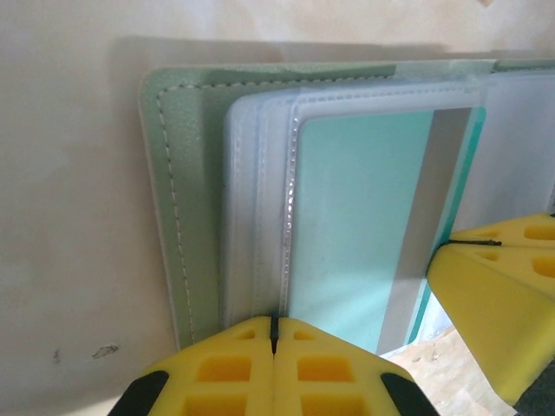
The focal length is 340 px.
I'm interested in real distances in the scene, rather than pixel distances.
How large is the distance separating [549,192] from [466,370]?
10.9cm

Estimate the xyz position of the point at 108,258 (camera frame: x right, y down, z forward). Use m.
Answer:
(-0.034, 0.010, 0.070)

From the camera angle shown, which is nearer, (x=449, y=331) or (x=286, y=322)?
(x=286, y=322)

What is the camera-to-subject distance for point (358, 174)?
0.083 meters

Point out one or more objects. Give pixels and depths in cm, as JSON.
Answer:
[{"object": "teal credit card", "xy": [360, 217], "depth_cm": 8.9}]

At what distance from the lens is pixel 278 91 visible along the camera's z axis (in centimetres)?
6.9

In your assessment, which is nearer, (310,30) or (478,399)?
(310,30)

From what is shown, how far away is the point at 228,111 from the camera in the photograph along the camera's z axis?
0.066m

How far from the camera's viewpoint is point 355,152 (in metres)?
0.080

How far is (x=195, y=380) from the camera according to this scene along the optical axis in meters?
0.062

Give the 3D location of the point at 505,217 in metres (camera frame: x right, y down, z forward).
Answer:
(0.097, 0.003, 0.140)

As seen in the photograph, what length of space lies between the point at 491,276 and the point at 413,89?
0.052m

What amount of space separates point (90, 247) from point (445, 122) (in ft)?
0.300

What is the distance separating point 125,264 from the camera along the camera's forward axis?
7.2 centimetres

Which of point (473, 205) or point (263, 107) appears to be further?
point (473, 205)

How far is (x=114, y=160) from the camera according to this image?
0.064 meters

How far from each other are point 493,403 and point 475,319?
0.694 feet

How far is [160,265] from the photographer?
0.076 metres
